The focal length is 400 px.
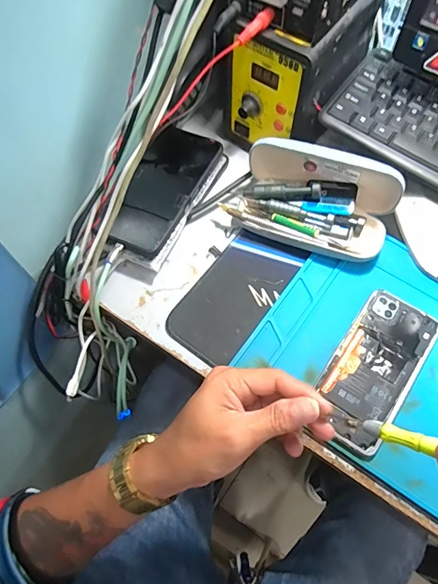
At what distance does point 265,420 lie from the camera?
0.884 feet

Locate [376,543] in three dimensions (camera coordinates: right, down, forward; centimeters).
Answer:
(18.8, 30.0, 44.1)

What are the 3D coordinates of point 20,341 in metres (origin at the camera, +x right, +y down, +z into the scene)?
(-0.228, 0.060, 0.463)

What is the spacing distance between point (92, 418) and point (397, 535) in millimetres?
506

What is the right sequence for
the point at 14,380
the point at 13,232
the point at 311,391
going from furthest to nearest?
the point at 14,380
the point at 13,232
the point at 311,391

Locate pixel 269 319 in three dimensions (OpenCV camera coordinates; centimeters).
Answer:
(5.2, 3.0, 40.5)

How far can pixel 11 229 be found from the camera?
1.270 feet

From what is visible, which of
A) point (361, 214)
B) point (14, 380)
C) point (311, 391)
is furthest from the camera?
point (14, 380)

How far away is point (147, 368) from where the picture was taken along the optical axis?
627mm

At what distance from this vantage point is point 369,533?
17.69 inches

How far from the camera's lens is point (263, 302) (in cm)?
41.6

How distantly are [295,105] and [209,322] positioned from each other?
9.36 inches

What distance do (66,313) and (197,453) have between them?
0.857 feet

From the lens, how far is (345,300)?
1.362ft

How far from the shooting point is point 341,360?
1.231 ft

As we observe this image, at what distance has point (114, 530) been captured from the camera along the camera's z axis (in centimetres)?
32.0

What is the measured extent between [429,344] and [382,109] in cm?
26.2

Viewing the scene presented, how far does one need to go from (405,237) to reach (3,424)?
1.783ft

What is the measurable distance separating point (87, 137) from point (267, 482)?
0.896 metres

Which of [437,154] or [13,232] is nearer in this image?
[13,232]

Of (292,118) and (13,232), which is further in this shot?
(292,118)

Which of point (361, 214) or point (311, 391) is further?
point (361, 214)

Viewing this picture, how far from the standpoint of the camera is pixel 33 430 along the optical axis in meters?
0.585
